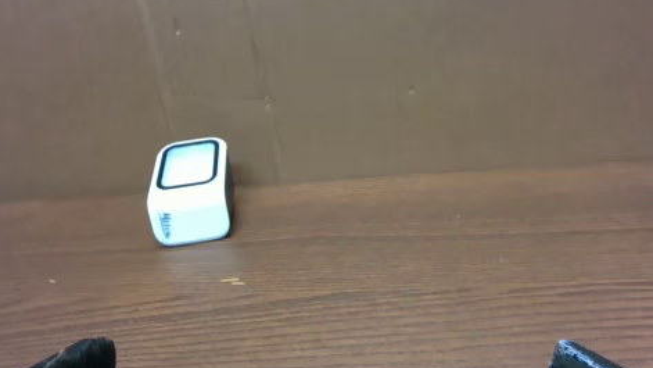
The surface at (272, 111) is at a depth of 62.3 cm.
In this image, the depth of the surface at (632, 190) is roughly 51.1 cm.
Between the surface at (272, 111) and the surface at (228, 193), the distance is 14.4 cm.
The surface at (307, 179) lies at roughly 65.7 cm from the camera.
The z-distance from the camera to the surface at (372, 197) is 57.7 cm.
